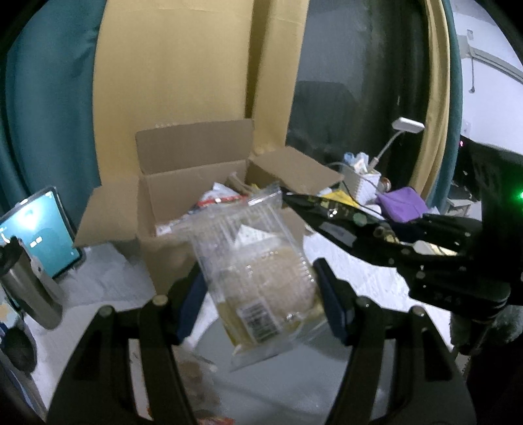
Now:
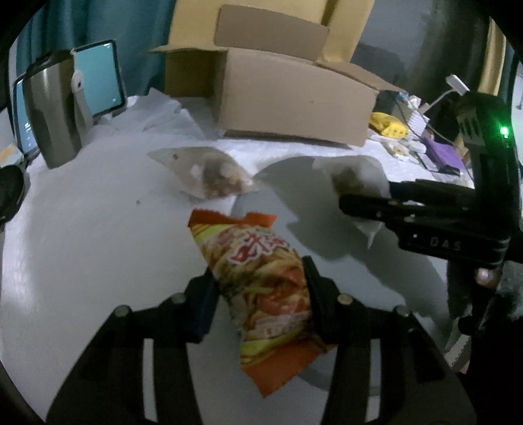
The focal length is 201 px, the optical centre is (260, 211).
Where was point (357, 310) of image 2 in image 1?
on the gripper
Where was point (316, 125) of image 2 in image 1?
hidden
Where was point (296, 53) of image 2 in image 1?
[225, 158]
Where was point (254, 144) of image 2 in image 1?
hidden
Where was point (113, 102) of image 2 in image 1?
[72, 255]
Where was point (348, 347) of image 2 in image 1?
on the gripper
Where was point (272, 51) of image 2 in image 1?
[201, 165]
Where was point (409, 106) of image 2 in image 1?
[356, 171]
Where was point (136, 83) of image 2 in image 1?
hidden
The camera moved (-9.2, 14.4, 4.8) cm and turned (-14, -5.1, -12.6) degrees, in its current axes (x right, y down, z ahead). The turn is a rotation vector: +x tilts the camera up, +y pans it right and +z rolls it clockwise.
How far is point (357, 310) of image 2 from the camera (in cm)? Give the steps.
In image 1: it moves with the camera, so can't triangulate
Estimated depth ≈ 6.4 cm
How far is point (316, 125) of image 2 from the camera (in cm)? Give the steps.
In image 1: hidden, so can't triangulate
Estimated depth ≈ 27.4 cm
